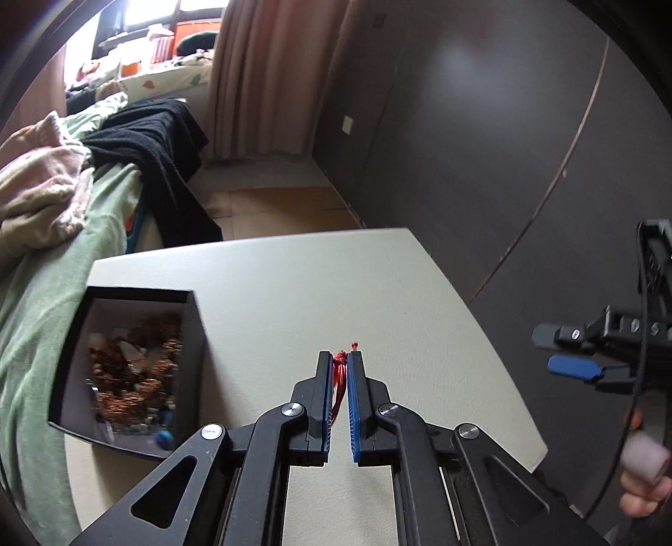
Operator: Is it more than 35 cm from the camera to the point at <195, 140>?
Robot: Yes.
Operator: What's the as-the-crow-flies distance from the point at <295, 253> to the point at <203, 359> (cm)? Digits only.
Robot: 15.7
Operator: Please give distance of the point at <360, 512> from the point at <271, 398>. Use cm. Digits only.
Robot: 11.2
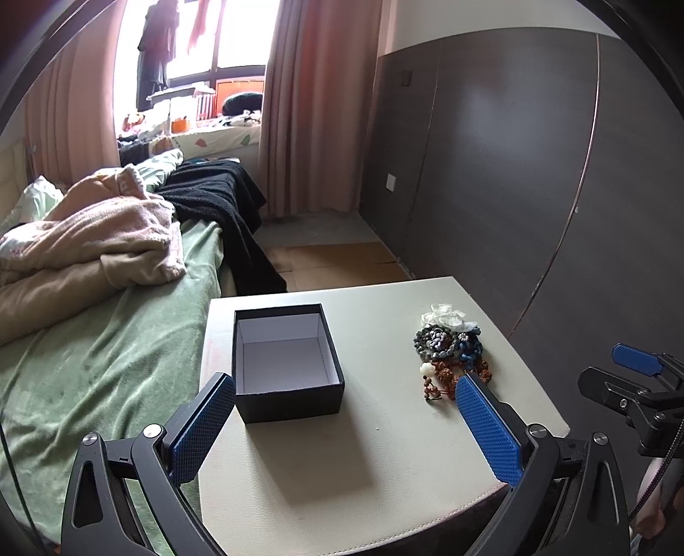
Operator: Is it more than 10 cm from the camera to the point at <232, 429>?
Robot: Yes.
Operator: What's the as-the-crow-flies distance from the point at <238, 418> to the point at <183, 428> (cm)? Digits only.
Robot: 20.7
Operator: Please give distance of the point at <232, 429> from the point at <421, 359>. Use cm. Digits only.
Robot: 24.8
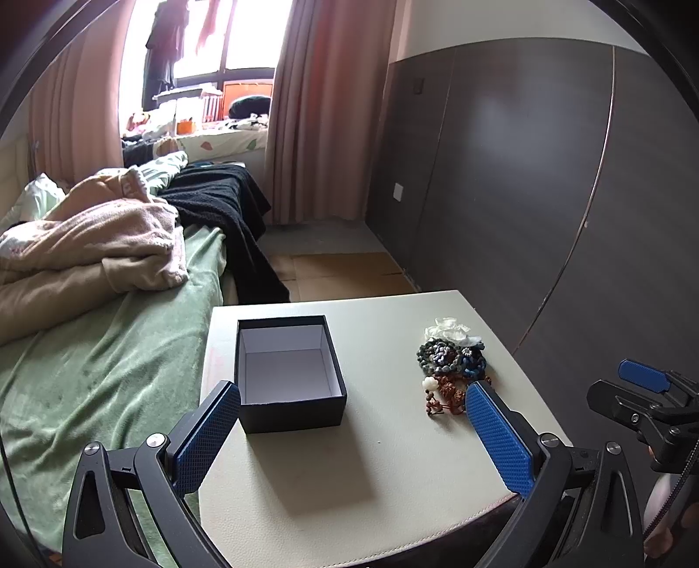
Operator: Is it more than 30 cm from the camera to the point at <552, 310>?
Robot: Yes.
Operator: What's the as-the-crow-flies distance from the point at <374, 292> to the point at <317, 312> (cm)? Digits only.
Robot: 85.6
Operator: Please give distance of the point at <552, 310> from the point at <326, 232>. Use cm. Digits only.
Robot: 138.5
